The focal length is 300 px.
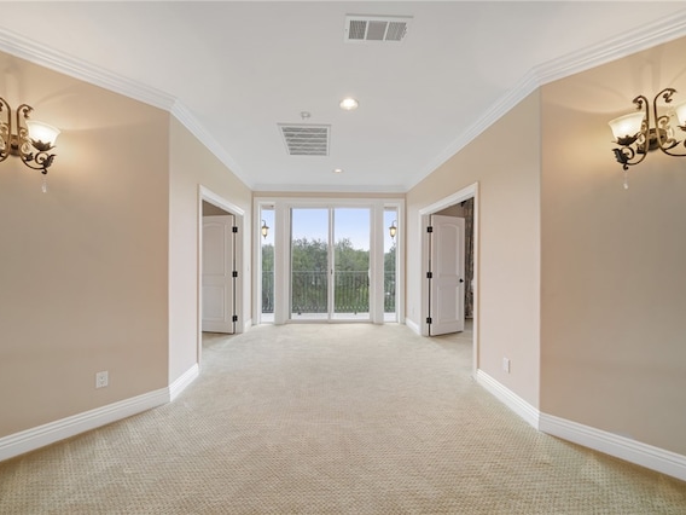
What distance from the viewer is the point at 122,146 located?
2.37 metres

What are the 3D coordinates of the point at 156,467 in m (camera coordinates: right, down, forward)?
(-1.17, 1.32, 1.85)

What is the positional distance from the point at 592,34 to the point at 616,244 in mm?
1340

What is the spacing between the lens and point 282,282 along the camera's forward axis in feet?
18.4

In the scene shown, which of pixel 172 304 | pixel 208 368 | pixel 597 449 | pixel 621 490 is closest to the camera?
pixel 621 490

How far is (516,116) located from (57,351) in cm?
397

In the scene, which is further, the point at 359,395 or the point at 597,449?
the point at 359,395

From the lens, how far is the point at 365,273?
230 inches

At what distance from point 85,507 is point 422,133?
3.96 m

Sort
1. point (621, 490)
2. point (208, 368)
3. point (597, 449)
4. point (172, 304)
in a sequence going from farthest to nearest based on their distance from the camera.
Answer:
point (208, 368) > point (172, 304) > point (597, 449) > point (621, 490)

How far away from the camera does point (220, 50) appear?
2.00 meters

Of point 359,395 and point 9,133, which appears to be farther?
point 359,395

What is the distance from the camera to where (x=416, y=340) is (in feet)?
15.3

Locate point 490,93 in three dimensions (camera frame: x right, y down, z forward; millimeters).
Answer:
(1248, -1383, 2531)

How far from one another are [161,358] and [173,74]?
234cm

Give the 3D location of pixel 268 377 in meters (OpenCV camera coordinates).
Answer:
(-0.81, 1.30, 3.21)

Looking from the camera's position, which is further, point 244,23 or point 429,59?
point 429,59

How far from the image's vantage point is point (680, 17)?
173 cm

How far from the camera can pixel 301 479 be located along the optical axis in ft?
5.80

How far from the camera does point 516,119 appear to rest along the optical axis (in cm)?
252

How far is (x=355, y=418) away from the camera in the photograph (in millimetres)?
2439

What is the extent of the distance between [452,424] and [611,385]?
3.62ft

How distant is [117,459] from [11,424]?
733 millimetres
